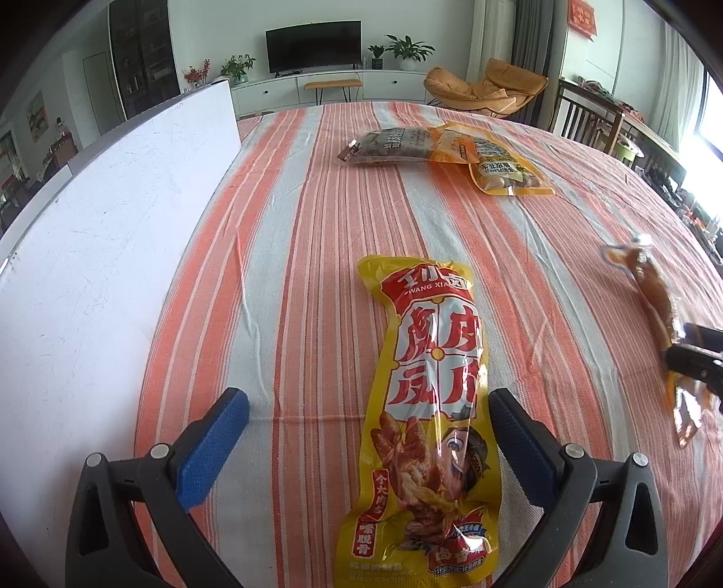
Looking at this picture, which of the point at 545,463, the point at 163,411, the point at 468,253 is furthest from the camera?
the point at 468,253

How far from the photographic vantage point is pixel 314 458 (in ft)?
0.320

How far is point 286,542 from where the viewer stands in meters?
0.076

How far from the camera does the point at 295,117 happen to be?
36.1 cm

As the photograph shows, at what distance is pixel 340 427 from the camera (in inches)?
4.13

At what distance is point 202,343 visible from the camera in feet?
0.417

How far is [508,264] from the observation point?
15.9cm

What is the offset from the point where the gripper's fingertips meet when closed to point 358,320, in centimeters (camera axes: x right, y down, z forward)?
(-0.3, -3.1, 0.5)

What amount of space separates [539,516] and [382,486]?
7.3 cm

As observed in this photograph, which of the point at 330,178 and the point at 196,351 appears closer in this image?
the point at 196,351

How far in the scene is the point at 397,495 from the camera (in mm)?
74

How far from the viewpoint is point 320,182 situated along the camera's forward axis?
21.6 cm

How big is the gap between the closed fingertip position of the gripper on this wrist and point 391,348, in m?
0.031

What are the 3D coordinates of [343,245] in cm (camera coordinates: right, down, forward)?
(-1.3, -4.0, 16.7)

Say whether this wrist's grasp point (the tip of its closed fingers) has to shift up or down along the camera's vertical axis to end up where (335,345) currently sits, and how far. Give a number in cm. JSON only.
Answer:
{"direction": "up", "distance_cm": 1.9}

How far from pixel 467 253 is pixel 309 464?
14.5 cm

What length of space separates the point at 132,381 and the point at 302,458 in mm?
98

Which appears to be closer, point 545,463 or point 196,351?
point 545,463

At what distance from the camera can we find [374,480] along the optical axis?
8.1 centimetres

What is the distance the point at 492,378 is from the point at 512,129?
46.6cm

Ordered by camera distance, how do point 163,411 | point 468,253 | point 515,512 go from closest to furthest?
point 515,512, point 163,411, point 468,253

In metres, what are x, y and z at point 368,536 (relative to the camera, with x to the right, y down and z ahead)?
(0.001, 0.072, 0.068)

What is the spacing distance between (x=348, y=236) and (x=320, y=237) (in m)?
0.018

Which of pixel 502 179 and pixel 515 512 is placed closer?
pixel 515 512

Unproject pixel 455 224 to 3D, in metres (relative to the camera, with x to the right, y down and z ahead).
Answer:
(0.063, -0.061, 0.181)

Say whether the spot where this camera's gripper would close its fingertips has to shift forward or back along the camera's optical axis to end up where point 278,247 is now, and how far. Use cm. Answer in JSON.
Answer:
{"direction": "forward", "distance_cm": 3.7}

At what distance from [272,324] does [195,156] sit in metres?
0.169
